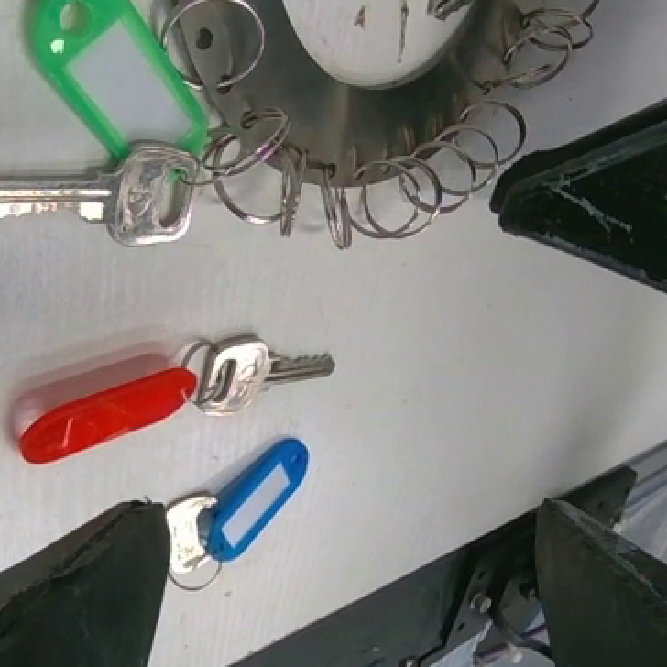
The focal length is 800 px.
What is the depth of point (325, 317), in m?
0.237
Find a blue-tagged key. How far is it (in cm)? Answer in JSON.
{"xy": [255, 495], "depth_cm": 25.0}
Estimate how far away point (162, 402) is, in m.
0.201
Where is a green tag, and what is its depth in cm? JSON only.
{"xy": [109, 70], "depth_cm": 15.2}
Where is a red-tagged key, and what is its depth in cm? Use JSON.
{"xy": [120, 409], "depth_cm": 19.2}
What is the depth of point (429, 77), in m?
0.216
